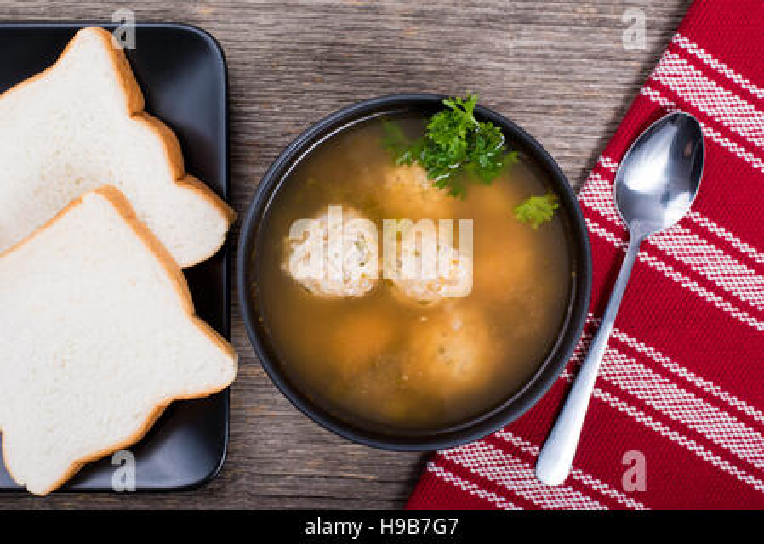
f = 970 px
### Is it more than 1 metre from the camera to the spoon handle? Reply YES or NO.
NO

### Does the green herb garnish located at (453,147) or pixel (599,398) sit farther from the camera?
Pixel (599,398)

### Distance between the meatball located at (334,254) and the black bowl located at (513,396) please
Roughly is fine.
0.11 metres

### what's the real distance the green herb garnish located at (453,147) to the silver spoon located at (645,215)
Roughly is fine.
0.13 metres

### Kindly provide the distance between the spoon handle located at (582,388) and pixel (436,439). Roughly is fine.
0.10 metres

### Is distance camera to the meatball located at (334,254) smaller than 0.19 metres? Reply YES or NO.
NO

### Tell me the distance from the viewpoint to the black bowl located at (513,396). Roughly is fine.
0.45 metres

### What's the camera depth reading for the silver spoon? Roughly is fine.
0.50 metres

